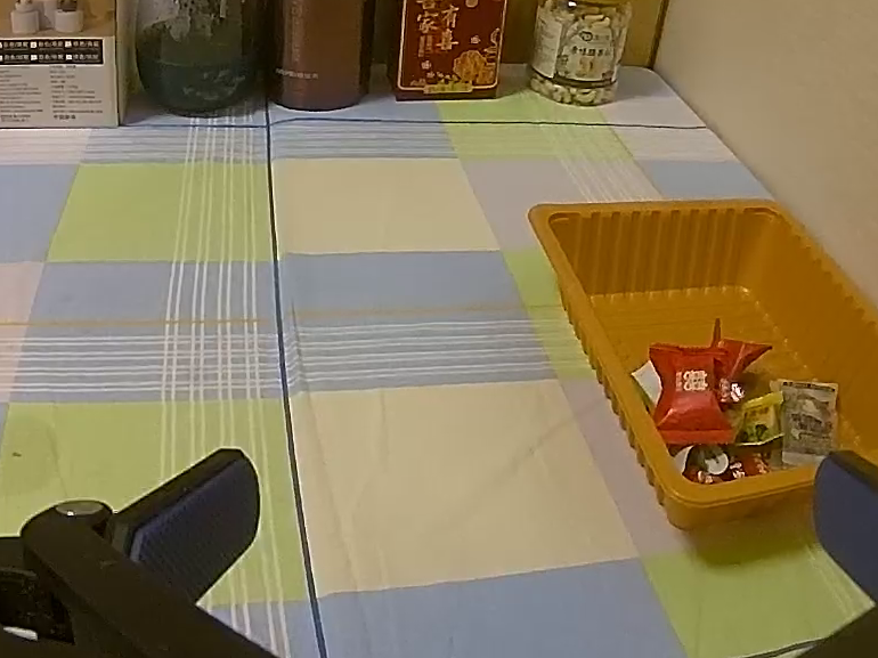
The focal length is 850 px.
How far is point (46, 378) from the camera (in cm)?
46.9
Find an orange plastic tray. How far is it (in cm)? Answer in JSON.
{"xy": [650, 258], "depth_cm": 63.5}
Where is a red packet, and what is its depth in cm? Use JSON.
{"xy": [690, 390], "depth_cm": 48.2}
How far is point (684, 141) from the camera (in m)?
0.88
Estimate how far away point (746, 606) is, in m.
0.42
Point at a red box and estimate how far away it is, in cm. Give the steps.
Pixel: (452, 19)
Edge pixels: (401, 19), (504, 23)
Size in the image = √((504 − 401)² + (23 − 19)²) = 103 px
Physical size ≈ 10.6 cm
Distance from the camera = focal length × physical size ÷ size in the image = 850 × 10.6 ÷ 103 = 87.5 cm
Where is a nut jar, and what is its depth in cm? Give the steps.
Pixel: (584, 31)
Edge pixels: (535, 22), (626, 40)
Size in the image = √((626 − 535)² + (40 − 22)²) = 93 px
Physical size ≈ 9.8 cm
Distance from the camera = focal length × physical size ÷ size in the image = 850 × 9.8 ÷ 93 = 89.6 cm
